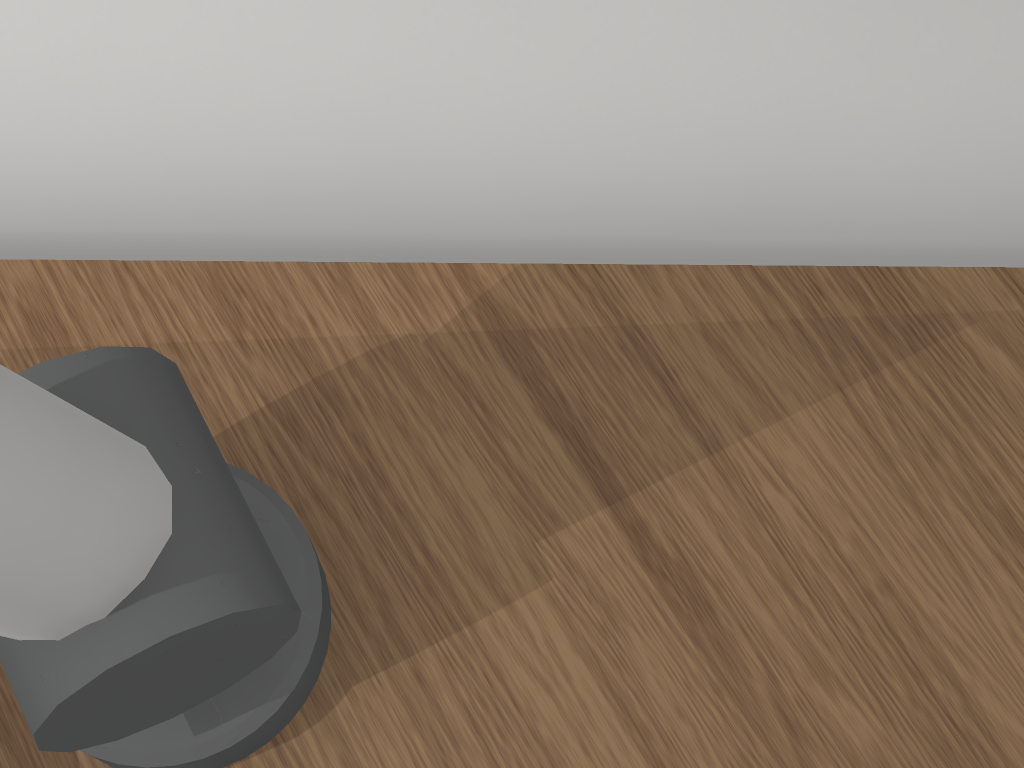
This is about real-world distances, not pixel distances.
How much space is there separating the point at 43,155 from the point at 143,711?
32.6 centimetres

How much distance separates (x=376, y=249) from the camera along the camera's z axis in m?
0.185

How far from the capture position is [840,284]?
1.963ft

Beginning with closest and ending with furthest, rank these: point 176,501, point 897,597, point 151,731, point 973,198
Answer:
point 973,198, point 176,501, point 151,731, point 897,597

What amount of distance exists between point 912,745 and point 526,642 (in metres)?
0.137

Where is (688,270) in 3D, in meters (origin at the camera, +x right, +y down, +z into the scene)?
(0.068, -0.044, 0.601)

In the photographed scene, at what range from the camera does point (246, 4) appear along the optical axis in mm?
154

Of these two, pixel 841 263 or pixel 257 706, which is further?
pixel 257 706

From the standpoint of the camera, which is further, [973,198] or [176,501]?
[176,501]

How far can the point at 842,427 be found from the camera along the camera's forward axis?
0.577 metres

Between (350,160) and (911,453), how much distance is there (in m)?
0.442

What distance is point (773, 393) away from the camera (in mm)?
582

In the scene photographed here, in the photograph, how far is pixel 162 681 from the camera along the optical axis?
43.8 centimetres

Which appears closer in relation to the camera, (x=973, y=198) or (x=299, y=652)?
(x=973, y=198)

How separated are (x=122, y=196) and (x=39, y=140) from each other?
0.012 meters

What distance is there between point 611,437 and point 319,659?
134mm

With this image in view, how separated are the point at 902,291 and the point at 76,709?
1.124 ft

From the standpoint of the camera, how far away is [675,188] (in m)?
0.182

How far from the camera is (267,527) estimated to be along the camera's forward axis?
52.8 centimetres

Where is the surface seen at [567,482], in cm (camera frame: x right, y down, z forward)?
(2.0, 3.6, 57.0)

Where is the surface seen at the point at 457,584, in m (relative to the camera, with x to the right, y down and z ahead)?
(-0.019, 0.071, 0.557)

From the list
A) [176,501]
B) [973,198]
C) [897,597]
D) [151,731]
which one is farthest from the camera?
[897,597]

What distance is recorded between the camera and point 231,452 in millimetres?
575
